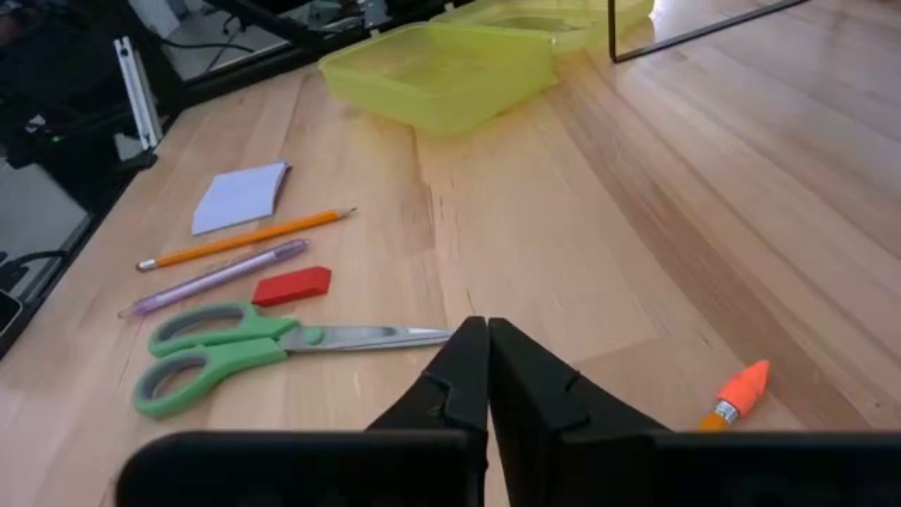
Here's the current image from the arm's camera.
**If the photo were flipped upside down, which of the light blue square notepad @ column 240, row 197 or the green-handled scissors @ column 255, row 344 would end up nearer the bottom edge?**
the light blue square notepad

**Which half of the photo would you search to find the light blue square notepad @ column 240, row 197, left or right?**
left

